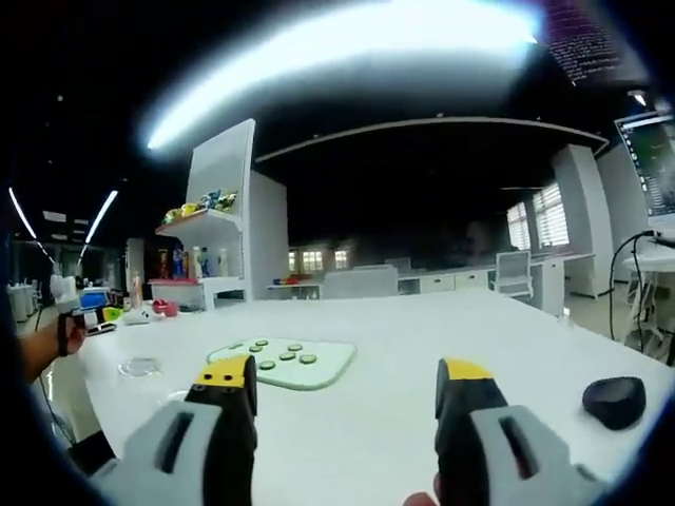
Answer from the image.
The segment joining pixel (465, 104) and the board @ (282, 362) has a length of 10 ft.
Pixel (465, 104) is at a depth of 7 ft.
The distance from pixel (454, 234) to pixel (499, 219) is 4 ft.
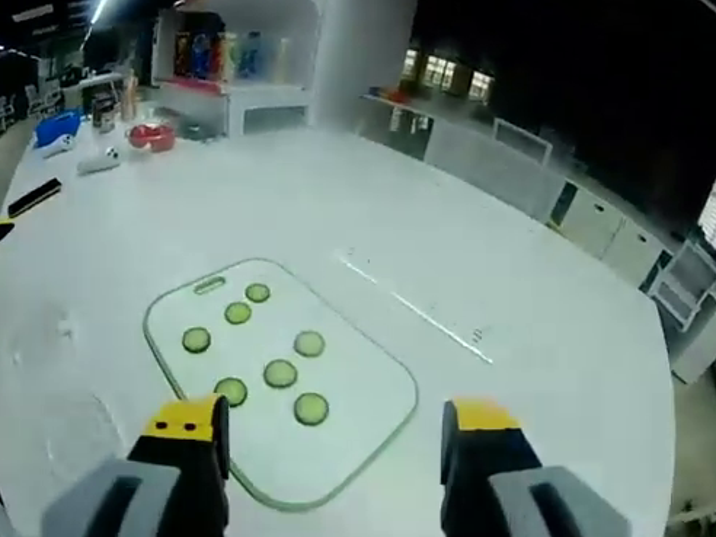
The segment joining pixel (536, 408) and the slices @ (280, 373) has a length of 1 ft.
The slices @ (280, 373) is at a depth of 1 ft.
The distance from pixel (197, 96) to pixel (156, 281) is 3 ft.
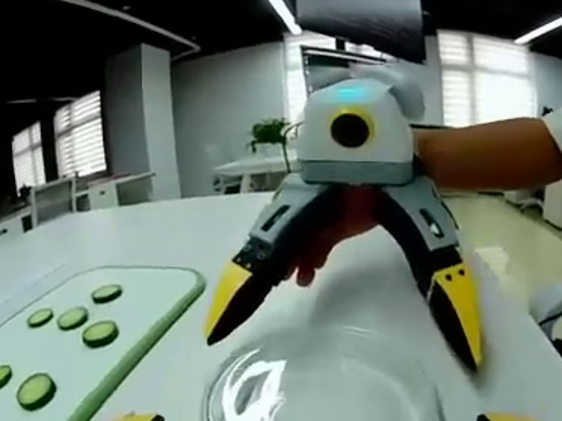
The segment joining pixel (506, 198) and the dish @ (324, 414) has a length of 16 ft.
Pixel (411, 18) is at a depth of 3 ft.
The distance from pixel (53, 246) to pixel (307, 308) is 2 ft.
